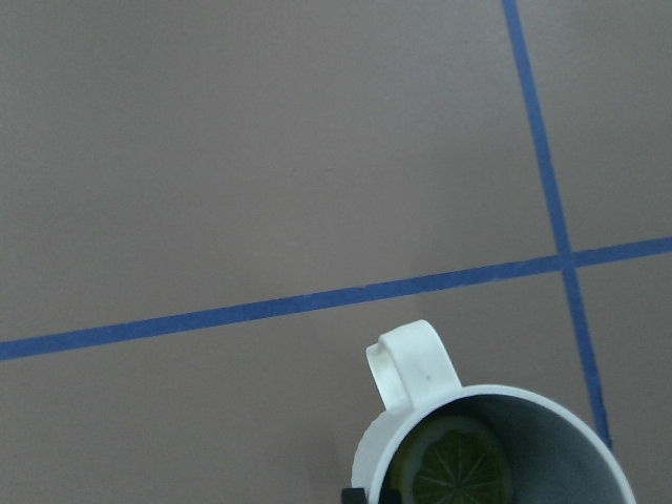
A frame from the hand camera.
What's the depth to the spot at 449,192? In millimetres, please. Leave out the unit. 311
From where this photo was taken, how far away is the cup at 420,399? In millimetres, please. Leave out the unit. 174
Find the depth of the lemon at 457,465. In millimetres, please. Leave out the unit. 202
